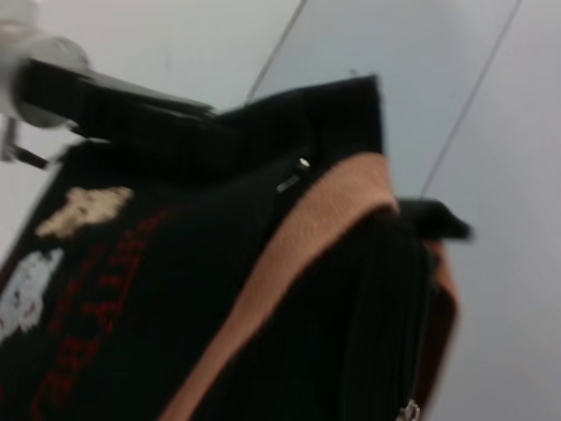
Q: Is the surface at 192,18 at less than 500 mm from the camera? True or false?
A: false
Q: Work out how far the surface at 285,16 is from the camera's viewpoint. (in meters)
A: 0.944 m
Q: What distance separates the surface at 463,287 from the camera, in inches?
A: 24.0 in
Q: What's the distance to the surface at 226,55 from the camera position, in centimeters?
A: 89.5 cm
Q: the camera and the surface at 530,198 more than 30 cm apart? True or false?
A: true
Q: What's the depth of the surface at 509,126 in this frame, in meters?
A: 0.648 m
